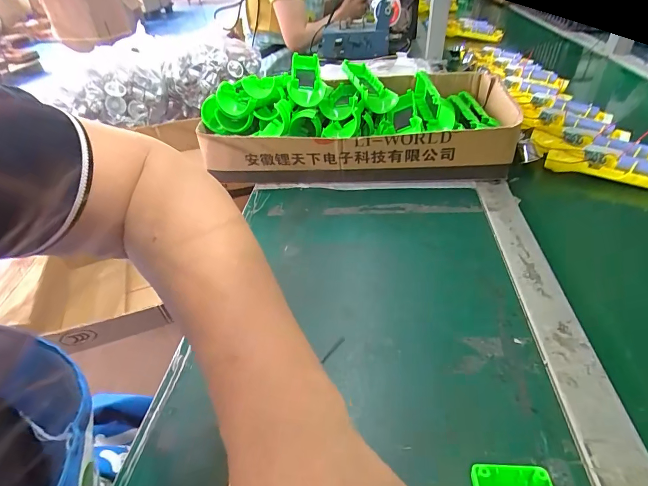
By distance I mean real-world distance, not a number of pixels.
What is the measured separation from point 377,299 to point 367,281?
0.086 ft

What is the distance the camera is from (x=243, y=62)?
110.9 centimetres

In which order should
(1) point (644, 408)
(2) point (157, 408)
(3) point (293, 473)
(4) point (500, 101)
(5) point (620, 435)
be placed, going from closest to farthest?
(3) point (293, 473) < (5) point (620, 435) < (2) point (157, 408) < (1) point (644, 408) < (4) point (500, 101)

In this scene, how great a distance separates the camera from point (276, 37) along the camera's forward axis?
1379 mm

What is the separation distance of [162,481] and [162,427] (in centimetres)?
3.8

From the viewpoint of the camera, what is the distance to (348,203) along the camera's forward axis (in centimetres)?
46.8

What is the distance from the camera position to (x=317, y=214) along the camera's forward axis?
18.03 inches

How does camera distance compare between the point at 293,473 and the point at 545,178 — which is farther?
the point at 545,178

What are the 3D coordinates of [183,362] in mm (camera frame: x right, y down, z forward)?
(-118, 101, 305)

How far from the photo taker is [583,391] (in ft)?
0.845

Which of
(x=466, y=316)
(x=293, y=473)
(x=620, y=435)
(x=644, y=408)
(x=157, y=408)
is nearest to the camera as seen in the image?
(x=293, y=473)

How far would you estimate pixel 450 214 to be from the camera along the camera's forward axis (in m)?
0.429

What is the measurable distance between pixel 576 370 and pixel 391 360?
0.135m

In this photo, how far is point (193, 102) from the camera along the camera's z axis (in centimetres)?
103.2

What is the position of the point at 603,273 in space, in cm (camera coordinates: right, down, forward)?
(39.7, 4.4, 51.4)

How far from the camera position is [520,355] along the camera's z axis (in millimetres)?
284

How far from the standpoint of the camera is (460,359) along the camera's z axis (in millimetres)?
286

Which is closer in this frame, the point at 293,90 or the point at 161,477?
the point at 161,477

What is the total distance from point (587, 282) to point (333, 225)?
38.6 centimetres

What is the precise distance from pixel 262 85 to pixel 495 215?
373mm

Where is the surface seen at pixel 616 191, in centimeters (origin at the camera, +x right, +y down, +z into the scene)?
(38.7, -6.8, 48.0)

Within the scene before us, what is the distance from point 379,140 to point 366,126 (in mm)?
88
